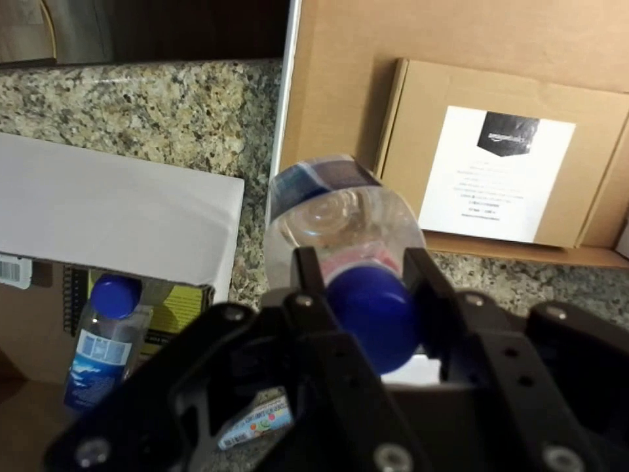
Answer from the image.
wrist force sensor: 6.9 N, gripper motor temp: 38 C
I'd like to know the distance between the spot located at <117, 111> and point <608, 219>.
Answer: approximately 54.1 cm
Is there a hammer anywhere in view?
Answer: No
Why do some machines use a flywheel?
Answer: It stores rotational energy and smooths out changes in speed.
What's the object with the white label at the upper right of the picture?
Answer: A cardboard box
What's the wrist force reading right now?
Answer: 6.9 N
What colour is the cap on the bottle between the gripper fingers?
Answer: Dark blue
